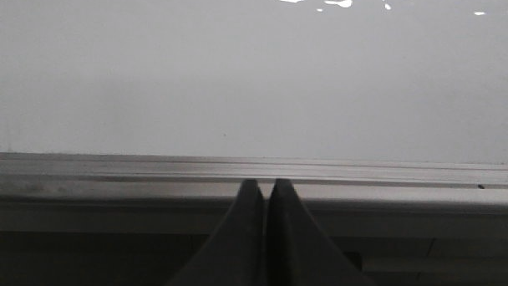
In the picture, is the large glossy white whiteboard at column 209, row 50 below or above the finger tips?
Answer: above
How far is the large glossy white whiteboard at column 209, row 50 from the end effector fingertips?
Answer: 0.096 m
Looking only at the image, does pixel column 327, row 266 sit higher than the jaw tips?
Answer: no
